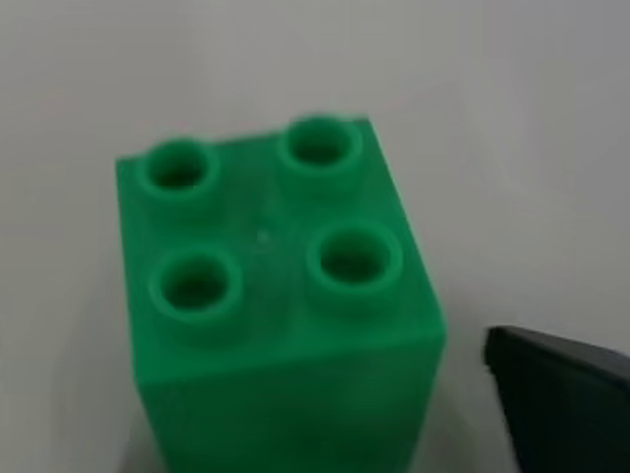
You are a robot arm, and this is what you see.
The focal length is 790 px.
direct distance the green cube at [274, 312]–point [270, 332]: 0.1in
